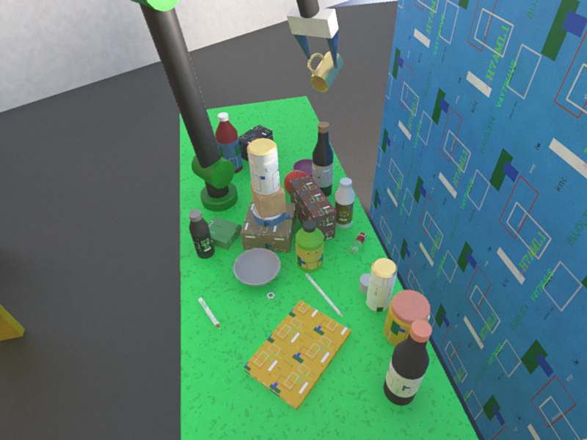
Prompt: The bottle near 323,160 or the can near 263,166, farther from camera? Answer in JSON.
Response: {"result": "bottle"}

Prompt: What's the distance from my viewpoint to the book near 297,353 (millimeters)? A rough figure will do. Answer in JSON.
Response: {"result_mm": 810}

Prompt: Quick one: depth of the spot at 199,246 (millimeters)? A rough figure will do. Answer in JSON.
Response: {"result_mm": 988}

